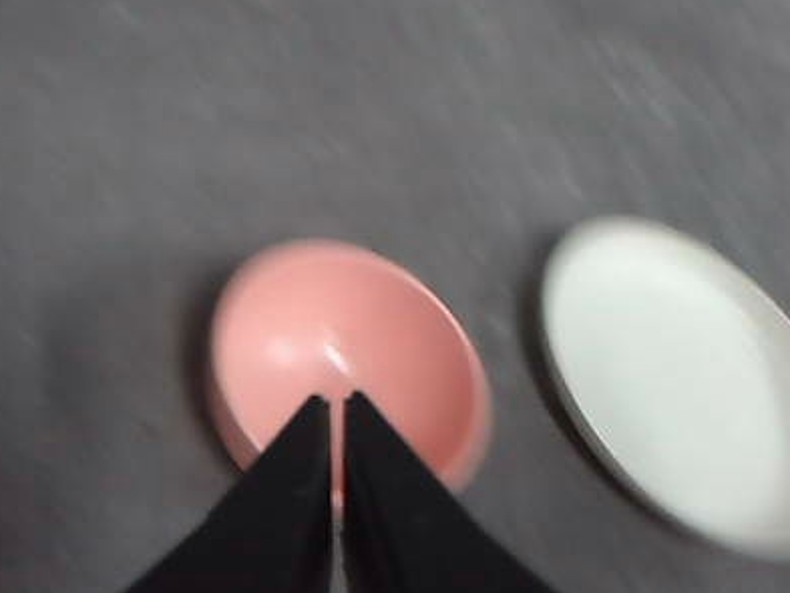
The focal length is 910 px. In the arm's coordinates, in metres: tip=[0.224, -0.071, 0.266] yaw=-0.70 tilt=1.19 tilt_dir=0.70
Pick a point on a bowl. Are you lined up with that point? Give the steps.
Bowl: at (356, 344)
Going straight down, the gripper lands: below the picture
Gap right in the picture ≈ 0.096 m
Gap up in the picture ≈ 0.191 m
Picture right, in the arm's axes = (cos(yaw), sin(yaw)) = (cos(-0.70), sin(-0.70)) = (0.765, -0.644)
Picture up, in the arm's axes = (-sin(yaw), cos(yaw)) = (0.644, 0.765)
Move = gap right × picture right + gap up × picture up = 0.096 × (0.765, -0.644) + 0.191 × (0.644, 0.765) = (0.196, 0.084) m
Goal = tip + move = (0.224, -0.071) + (0.196, 0.084) = (0.420, 0.013) m
Distance to move = √(0.196² + 0.084²) = 0.213 m
Lined up (within 0.02 m)? 0.213 ≥ 0.02, so no
